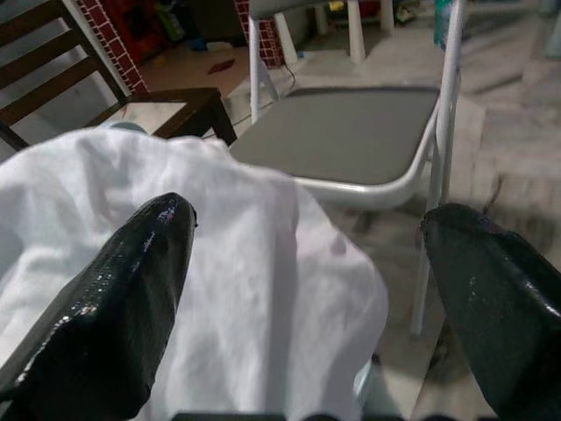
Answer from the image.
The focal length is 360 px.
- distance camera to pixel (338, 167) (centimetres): 62.5
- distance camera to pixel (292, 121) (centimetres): 79.6
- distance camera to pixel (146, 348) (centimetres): 7.0
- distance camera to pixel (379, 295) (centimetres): 23.8
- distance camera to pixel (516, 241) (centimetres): 7.2
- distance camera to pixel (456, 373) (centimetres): 74.4
